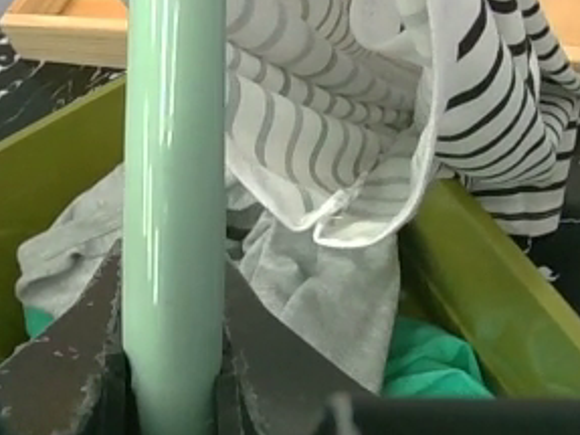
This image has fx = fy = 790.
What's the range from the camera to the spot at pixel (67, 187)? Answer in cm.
Close to 50 centimetres.
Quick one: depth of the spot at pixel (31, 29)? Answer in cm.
The spot at pixel (31, 29) sits about 75 centimetres away.
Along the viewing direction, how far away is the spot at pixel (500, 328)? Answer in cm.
Somewhere near 38 centimetres.
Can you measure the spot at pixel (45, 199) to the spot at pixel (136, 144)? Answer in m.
approx 0.43 metres
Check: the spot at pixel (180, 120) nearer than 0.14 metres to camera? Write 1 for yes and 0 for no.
1
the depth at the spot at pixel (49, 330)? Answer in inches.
The spot at pixel (49, 330) sits about 4 inches away.
